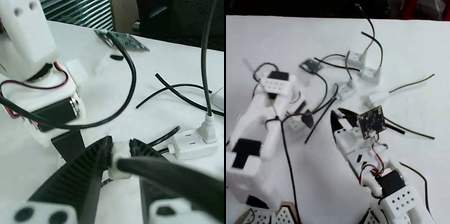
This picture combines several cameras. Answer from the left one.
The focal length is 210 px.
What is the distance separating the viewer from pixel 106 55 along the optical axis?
0.442m

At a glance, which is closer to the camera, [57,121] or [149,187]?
[149,187]

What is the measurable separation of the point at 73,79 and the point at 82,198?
116mm

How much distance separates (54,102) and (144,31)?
79.2 cm

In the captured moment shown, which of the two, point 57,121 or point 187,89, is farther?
point 187,89

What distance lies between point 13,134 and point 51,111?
172 millimetres

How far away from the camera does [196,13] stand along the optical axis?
610mm

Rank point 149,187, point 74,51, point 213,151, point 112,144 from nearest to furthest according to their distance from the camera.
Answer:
1. point 149,187
2. point 112,144
3. point 213,151
4. point 74,51

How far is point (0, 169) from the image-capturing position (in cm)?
26.8

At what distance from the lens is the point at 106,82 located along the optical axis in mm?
373

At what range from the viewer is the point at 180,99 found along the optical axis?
0.321 m

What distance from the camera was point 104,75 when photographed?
0.391 metres

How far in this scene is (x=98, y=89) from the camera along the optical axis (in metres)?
0.363

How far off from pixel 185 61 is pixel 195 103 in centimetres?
12.9

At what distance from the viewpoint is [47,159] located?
270 mm

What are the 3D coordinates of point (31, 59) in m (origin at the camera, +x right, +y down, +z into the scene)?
(-0.054, -0.036, 0.148)

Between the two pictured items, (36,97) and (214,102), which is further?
(214,102)

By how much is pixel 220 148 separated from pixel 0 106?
33.3cm

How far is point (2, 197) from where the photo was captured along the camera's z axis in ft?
0.792

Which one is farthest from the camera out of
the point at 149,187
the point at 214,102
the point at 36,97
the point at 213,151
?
the point at 214,102

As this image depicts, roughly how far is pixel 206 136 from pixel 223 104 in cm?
8.7

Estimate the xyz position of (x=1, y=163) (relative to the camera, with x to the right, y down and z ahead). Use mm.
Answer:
(-136, 64, 274)

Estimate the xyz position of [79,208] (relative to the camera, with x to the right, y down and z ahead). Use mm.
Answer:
(-12, 36, 79)
